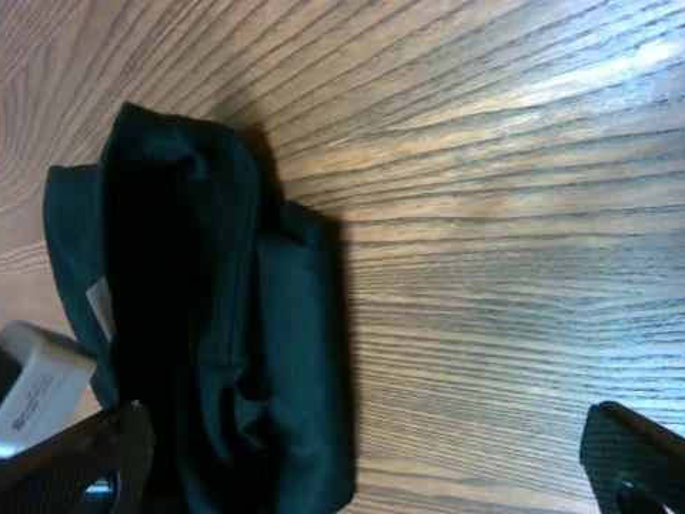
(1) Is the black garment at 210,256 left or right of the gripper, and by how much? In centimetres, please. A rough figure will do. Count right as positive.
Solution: -8
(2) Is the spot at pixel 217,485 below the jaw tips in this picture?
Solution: yes
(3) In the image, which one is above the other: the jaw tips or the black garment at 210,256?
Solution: the black garment at 210,256
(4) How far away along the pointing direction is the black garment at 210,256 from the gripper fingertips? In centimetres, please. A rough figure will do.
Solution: 13
